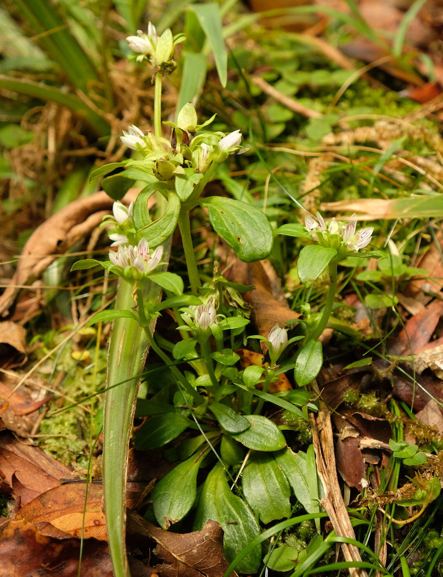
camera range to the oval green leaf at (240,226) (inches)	8.5
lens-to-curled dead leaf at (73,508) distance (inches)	9.6
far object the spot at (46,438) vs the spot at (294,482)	spot at (46,438)
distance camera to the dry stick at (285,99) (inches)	15.8
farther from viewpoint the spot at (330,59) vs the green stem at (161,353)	spot at (330,59)
